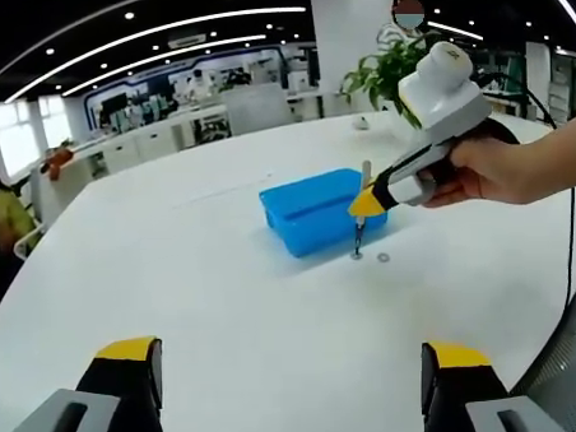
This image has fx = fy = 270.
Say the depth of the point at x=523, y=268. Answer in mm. approx. 239 millimetres
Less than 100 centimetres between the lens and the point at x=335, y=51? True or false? false
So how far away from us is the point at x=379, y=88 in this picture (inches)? approx. 26.0 inches
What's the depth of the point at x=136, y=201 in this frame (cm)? approx. 61.6 centimetres
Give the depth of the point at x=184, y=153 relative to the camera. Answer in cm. approx. 98.8 centimetres
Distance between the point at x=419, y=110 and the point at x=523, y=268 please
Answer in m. approx. 0.247 metres
